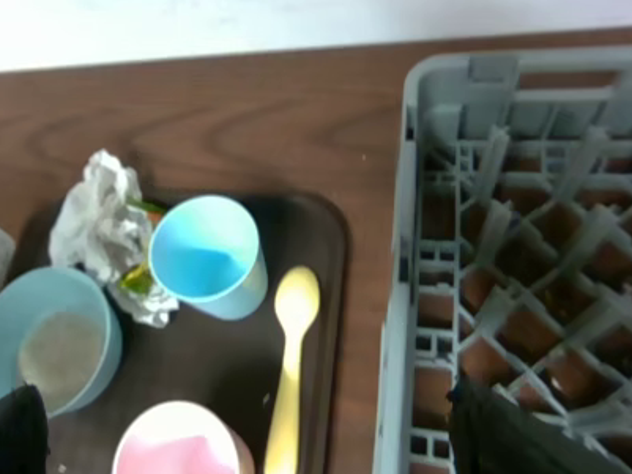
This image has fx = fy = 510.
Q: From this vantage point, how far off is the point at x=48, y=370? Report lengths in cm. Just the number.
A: 39.2
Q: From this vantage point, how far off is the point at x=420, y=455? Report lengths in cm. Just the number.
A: 33.9
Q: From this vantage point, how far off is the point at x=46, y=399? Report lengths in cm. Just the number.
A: 38.1
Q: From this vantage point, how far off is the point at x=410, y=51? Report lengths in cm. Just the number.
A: 49.2
